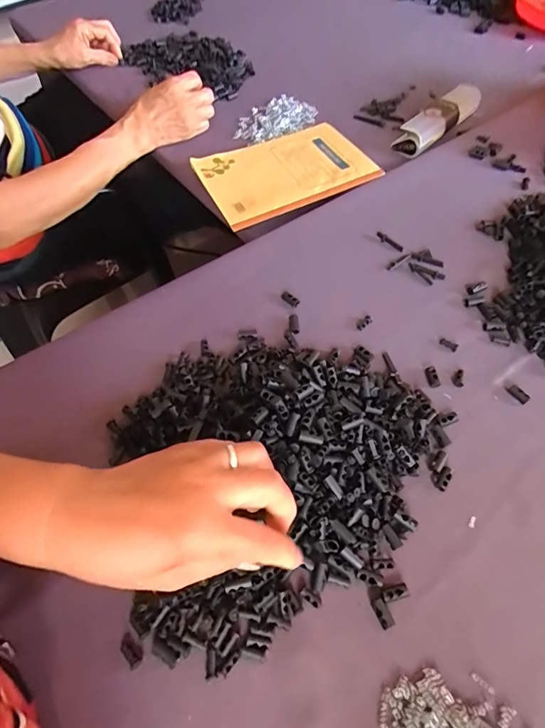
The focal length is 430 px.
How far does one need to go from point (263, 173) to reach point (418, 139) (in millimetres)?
217

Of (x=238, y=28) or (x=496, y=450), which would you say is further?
(x=238, y=28)

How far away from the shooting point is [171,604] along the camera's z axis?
286 mm

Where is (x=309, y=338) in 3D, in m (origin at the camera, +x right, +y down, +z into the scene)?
(0.035, -0.025, 0.409)

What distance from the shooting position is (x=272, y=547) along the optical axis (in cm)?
24.7

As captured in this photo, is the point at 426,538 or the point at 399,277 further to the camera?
the point at 399,277

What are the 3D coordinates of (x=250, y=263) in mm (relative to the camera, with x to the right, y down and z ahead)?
(-23, -108, 458)

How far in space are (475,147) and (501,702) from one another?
0.60 metres

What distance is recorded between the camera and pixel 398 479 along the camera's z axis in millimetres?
335

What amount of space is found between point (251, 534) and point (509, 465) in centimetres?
22.7

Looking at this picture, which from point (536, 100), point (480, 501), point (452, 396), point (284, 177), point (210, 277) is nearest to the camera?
point (480, 501)

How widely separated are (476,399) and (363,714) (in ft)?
0.81

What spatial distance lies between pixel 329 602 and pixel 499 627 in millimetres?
113

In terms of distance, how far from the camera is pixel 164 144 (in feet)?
2.00

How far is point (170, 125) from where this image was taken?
59.3cm

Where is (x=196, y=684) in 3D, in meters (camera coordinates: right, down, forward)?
(-0.048, 0.201, 0.268)

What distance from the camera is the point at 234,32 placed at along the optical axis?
0.93 meters

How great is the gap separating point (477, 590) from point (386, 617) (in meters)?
0.07

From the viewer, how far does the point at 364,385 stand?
14.06 inches

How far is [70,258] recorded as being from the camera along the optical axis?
27.50 inches

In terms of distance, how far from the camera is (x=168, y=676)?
0.27 meters

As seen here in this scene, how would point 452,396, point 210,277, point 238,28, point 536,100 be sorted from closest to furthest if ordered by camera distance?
point 452,396 → point 210,277 → point 536,100 → point 238,28

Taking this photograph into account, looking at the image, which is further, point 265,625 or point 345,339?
point 345,339
